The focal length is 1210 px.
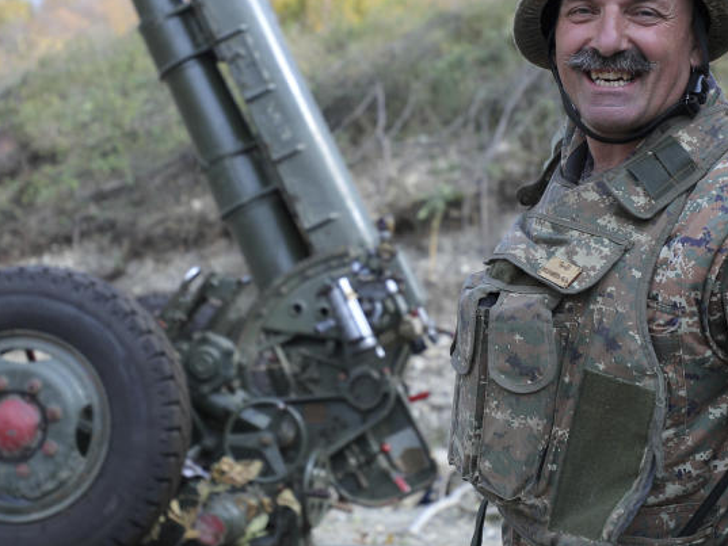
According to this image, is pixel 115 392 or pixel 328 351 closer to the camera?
pixel 115 392

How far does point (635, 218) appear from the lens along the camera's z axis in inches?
73.6

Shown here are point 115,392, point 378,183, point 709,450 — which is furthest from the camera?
point 378,183

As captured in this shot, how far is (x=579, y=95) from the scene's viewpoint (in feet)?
6.63

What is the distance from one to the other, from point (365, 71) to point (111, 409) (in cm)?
825

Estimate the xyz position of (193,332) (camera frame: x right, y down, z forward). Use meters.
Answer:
(-0.70, 0.25, 5.10)

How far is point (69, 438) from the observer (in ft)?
13.4

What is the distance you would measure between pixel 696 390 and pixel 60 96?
500 inches

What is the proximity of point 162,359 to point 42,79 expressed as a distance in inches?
417

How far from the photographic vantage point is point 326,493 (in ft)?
15.4

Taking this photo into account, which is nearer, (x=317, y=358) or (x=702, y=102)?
(x=702, y=102)

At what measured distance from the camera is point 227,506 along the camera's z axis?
436cm

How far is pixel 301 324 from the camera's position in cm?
493

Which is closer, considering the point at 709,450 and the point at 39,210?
the point at 709,450

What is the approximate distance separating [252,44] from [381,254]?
1105 millimetres

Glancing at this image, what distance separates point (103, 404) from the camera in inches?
161

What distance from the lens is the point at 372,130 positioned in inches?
450

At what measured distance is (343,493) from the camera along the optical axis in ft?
16.1

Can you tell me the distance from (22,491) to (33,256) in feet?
27.0

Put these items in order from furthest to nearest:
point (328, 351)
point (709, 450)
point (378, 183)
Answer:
point (378, 183), point (328, 351), point (709, 450)

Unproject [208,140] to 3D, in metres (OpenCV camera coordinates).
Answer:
(-0.67, -0.58, 5.31)

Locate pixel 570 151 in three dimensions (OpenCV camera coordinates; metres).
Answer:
(0.38, -0.22, 2.21)

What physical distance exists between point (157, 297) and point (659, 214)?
13.1ft
